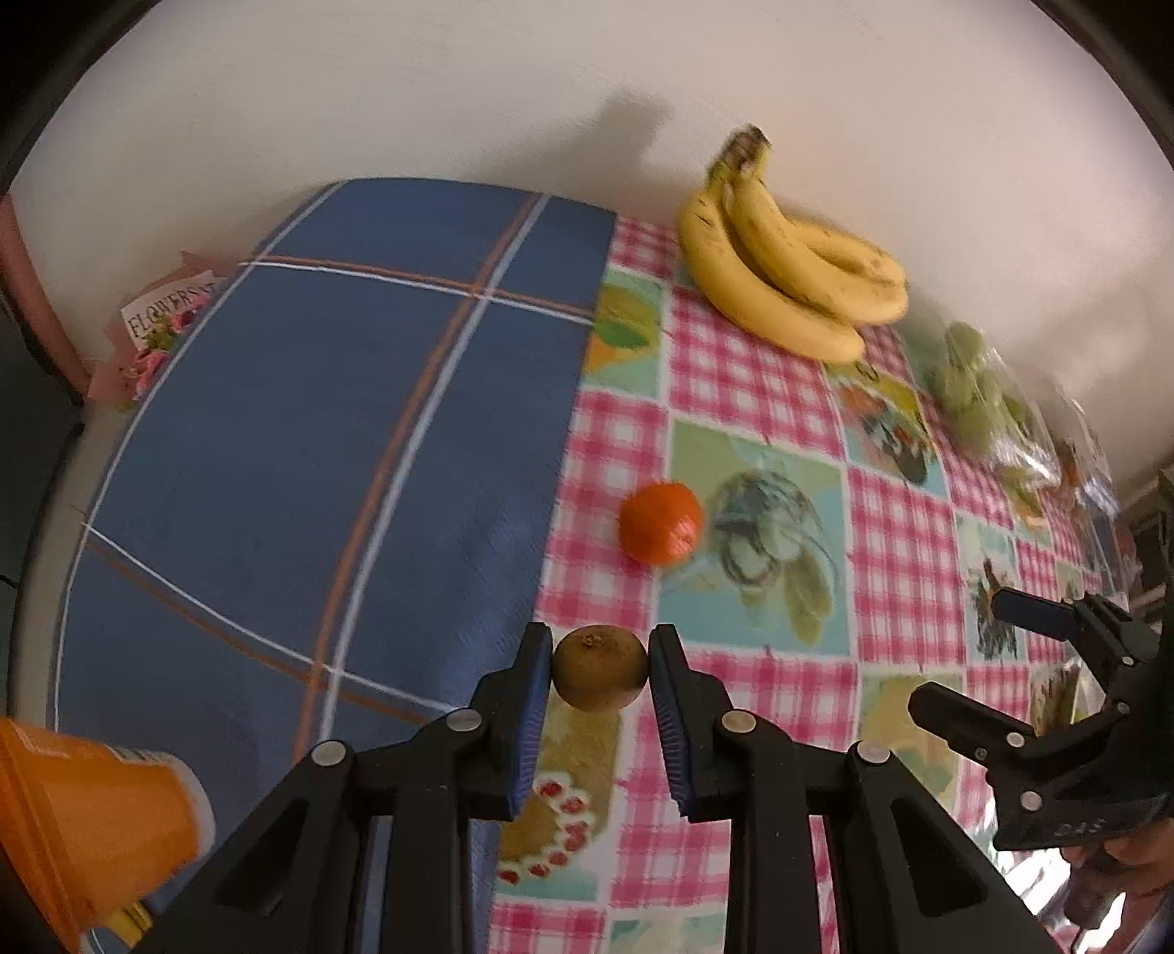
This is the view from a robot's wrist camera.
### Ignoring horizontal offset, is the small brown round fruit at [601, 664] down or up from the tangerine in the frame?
down

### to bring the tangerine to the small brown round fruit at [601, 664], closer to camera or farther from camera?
closer

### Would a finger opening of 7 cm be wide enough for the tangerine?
yes

